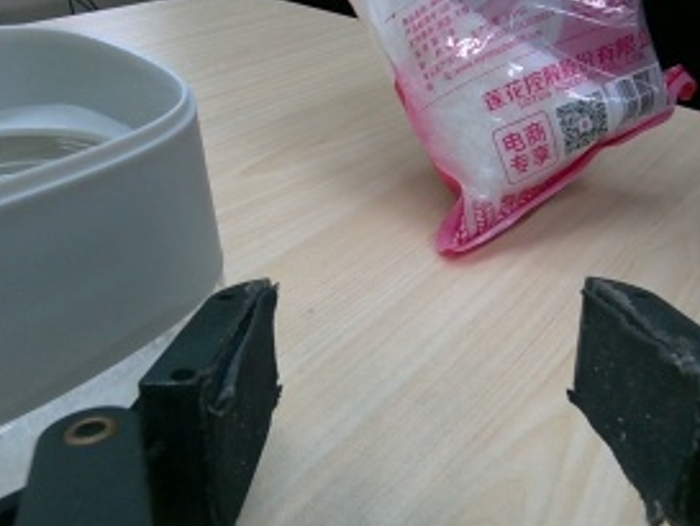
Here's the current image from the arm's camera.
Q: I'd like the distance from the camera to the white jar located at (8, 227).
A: 73mm
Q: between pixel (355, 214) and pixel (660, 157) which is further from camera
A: pixel (660, 157)
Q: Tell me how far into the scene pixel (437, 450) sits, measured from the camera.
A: 159mm
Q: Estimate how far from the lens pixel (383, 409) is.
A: 170mm
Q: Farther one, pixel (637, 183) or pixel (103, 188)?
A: pixel (637, 183)
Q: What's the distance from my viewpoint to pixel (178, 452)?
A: 69mm
